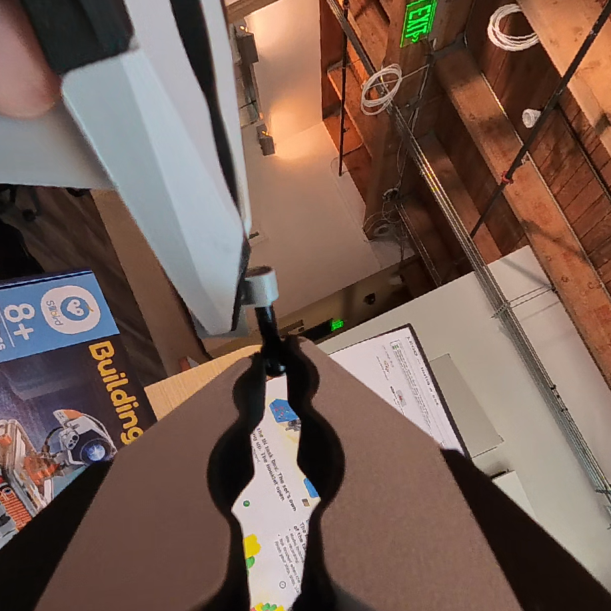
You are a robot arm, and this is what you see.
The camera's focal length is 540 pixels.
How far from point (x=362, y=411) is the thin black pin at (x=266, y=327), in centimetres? 4.3 centimeters
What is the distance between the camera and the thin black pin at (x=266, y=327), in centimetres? 13.9 centimeters
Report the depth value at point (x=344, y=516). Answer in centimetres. 7.9 centimeters
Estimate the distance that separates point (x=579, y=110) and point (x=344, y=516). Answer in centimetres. 435.4 centimeters
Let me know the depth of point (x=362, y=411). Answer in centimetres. 10.5 centimeters
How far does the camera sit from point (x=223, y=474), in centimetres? 9.3 centimeters
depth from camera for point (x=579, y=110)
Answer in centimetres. 387.2 centimeters
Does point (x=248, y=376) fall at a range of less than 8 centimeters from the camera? Nope
